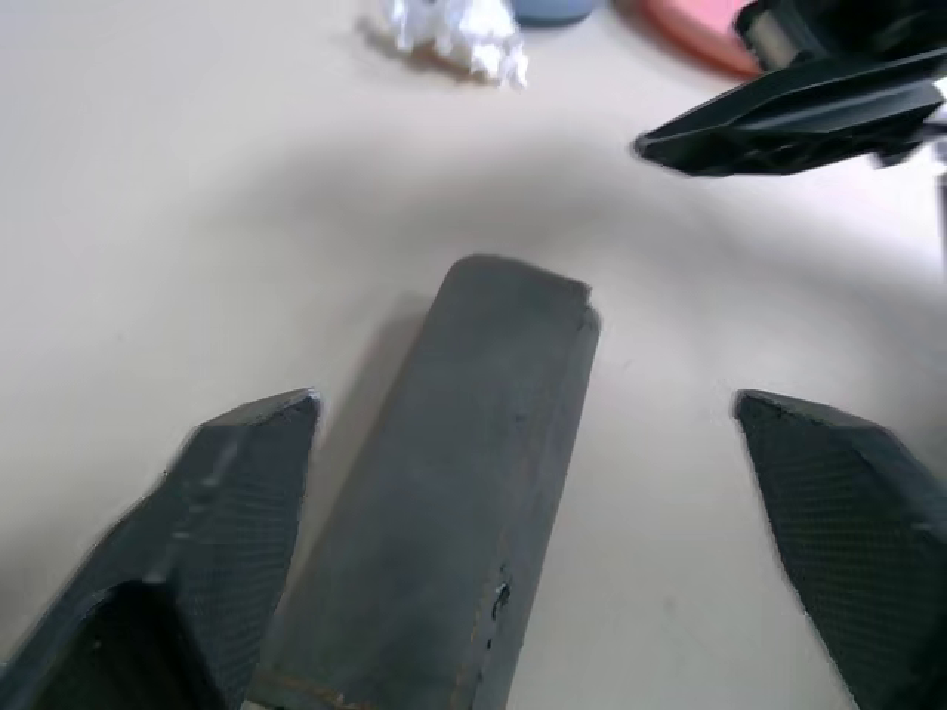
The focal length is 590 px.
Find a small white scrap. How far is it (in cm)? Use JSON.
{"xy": [475, 33], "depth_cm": 31.4}
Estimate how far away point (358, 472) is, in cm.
16.0
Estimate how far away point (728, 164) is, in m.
0.137
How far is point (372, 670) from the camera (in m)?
0.123
